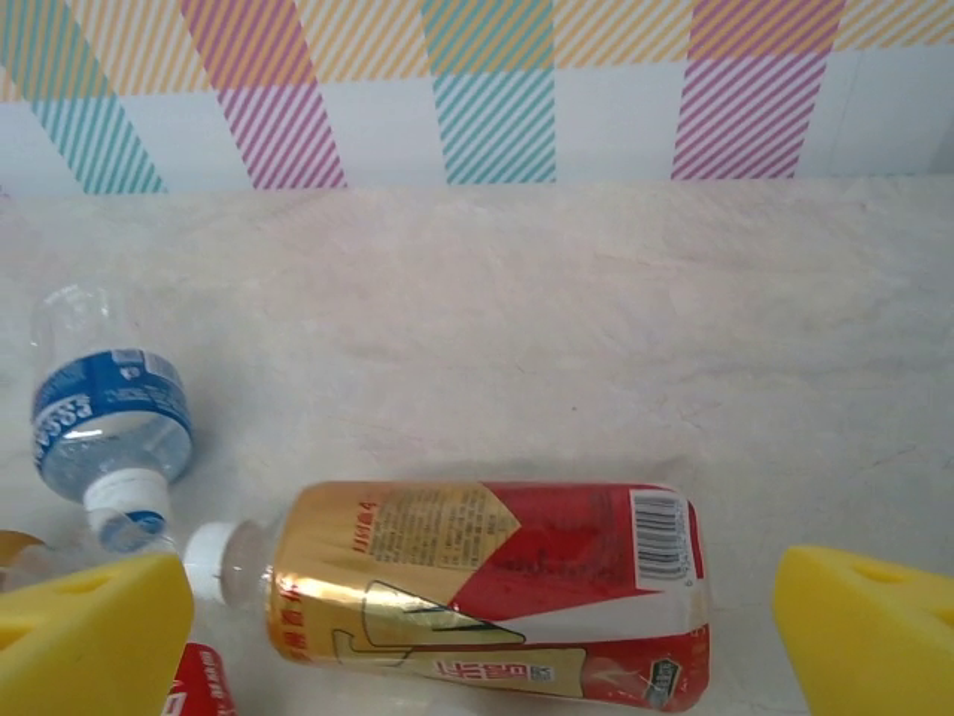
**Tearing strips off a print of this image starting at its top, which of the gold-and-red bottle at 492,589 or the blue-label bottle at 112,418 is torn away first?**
The blue-label bottle

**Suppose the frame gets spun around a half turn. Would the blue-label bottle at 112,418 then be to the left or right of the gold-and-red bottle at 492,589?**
Right

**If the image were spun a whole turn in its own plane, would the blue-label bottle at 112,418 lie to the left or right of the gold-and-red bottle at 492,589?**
Left

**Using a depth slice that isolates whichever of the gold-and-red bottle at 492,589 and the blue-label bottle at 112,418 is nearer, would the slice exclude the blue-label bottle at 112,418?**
Yes

